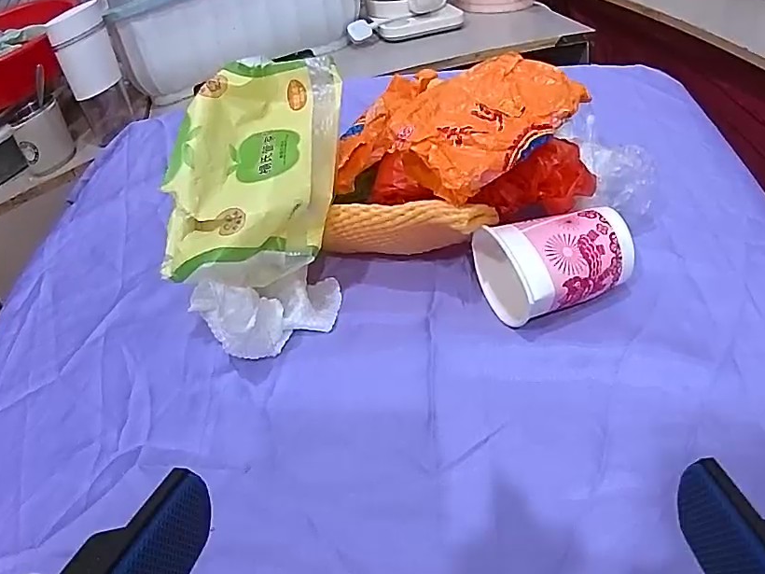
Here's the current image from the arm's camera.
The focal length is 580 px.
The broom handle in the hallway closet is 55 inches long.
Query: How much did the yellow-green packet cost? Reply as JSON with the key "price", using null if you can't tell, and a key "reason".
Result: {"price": null, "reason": "I can't tell what the packet cost from a photo."}
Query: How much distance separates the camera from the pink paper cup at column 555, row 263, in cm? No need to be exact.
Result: 32 cm
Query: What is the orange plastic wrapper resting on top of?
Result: The orange wrapper is resting on a crumpled red plastic bag and a yellowish foam net.
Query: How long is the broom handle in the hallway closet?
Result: 55 inches
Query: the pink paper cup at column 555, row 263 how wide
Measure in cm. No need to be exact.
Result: 6 cm
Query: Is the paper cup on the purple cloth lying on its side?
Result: Yes, the paper cup is lying on its side.
